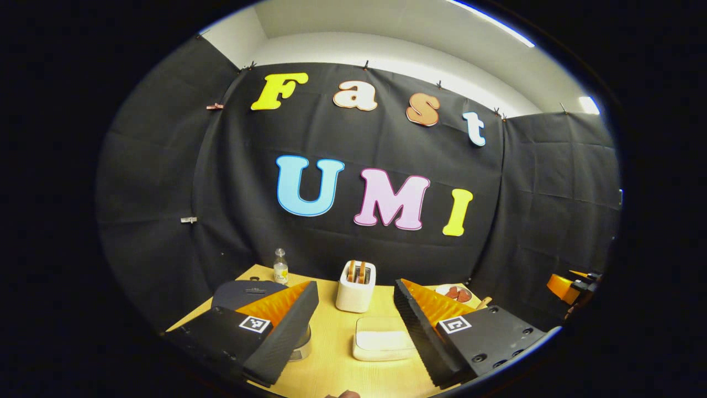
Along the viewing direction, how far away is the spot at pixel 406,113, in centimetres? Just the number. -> 82.0
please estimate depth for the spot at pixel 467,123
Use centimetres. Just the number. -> 78.9
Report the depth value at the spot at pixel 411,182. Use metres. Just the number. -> 0.820
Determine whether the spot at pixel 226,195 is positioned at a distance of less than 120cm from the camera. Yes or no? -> Yes
